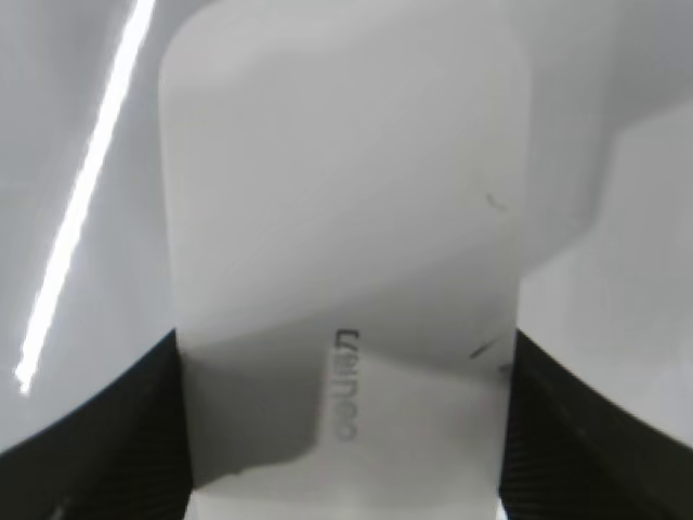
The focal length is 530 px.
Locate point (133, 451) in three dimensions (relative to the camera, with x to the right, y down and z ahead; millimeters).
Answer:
(-31, 31, 78)

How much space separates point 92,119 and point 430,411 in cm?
17.6

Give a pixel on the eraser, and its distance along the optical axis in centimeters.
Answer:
(343, 248), 8.9 centimeters

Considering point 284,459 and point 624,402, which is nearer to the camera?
point 284,459

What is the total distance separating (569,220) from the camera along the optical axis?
0.593ft

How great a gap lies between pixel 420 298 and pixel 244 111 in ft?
0.140

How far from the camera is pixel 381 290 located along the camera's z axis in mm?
90

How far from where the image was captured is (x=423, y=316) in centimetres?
9.2

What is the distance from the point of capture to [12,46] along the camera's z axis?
20.5 cm

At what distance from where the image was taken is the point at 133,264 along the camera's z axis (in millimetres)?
221

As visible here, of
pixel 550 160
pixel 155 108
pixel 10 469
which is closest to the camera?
pixel 10 469

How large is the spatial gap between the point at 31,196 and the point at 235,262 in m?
0.173

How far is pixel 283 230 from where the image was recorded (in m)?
0.089

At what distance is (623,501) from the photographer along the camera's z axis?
6.5 centimetres

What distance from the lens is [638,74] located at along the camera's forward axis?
0.542ft

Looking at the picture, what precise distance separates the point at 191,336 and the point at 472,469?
5.8 centimetres

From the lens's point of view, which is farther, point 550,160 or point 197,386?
point 550,160

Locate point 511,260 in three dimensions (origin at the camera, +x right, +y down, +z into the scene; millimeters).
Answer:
(27, 3, 90)
